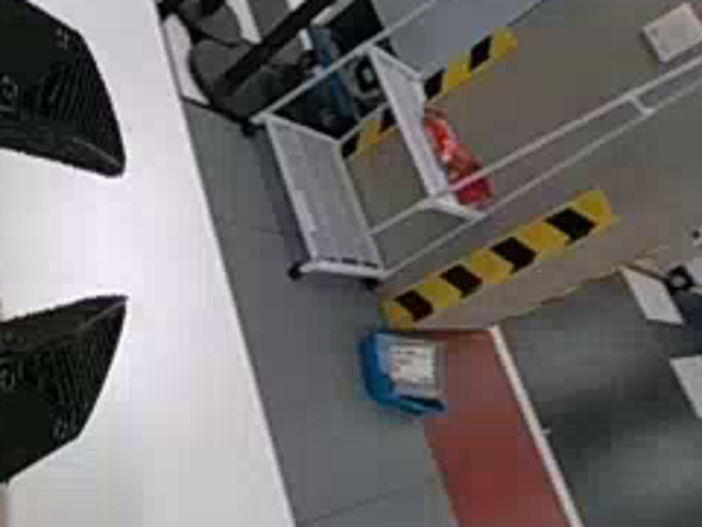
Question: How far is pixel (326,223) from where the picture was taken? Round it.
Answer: I'd say 7 feet.

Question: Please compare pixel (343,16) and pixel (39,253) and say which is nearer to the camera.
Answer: Pixel (39,253) is closest.

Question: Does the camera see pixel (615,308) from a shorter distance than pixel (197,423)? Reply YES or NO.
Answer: NO

